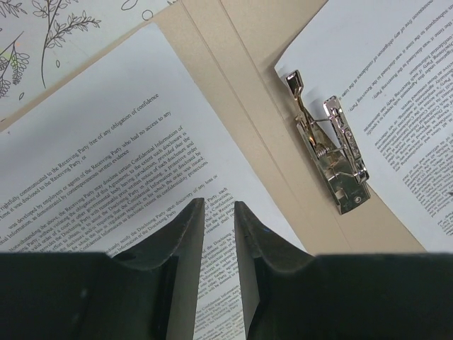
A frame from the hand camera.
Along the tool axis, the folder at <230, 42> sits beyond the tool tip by 99 millimetres.
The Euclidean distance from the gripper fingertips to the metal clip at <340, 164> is 118 millimetres.
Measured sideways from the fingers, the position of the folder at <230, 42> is 7 millimetres to the right.
